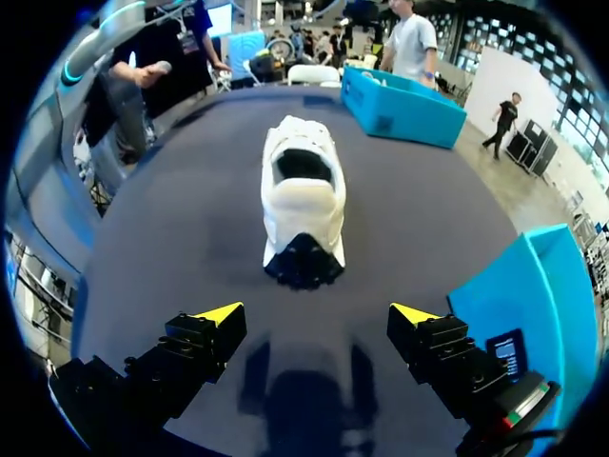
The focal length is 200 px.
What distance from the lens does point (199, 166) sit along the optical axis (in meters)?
0.346

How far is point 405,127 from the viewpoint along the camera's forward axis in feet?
1.409

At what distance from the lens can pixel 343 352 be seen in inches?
7.02

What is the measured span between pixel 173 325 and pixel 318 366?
0.484 ft

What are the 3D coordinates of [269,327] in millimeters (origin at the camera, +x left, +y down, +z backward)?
(50, 97, -190)

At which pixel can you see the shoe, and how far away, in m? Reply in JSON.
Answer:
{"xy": [303, 199], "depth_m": 0.148}

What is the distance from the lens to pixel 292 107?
55.2cm

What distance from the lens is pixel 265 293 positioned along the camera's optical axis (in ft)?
0.693

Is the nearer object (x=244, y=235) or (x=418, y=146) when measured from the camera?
(x=244, y=235)

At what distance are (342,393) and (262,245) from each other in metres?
0.198

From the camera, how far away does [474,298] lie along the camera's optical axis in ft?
0.550

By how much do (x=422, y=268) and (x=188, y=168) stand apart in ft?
1.510

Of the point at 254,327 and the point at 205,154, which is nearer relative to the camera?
the point at 254,327

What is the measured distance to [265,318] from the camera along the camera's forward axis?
0.195 metres

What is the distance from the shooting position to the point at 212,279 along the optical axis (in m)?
0.214

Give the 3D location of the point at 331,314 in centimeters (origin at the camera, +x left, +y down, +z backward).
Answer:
(-1.5, 8.6, -20.3)

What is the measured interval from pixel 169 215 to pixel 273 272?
0.215 meters

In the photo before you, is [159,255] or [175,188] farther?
[175,188]
